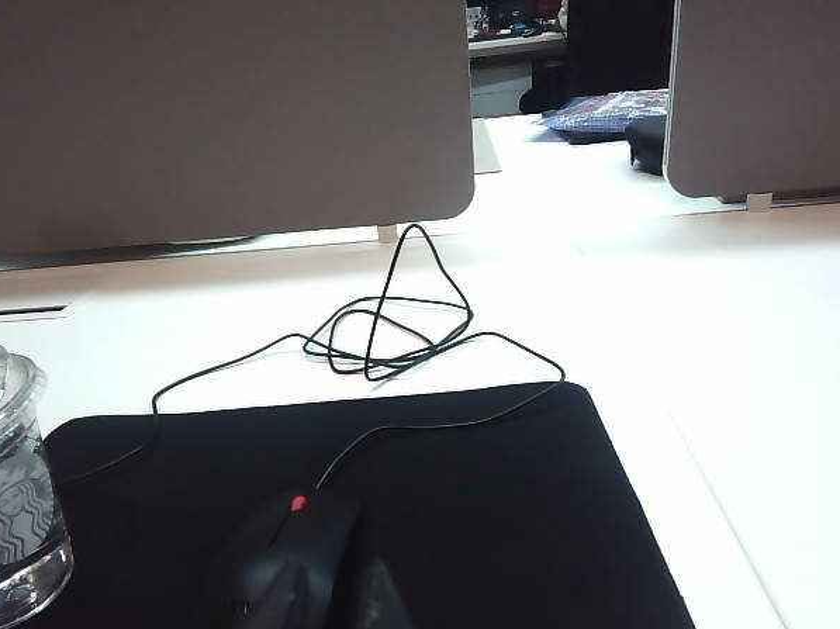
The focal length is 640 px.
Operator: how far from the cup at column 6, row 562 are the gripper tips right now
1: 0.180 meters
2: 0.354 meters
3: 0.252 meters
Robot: 3
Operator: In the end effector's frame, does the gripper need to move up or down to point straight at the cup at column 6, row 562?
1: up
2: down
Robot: 2
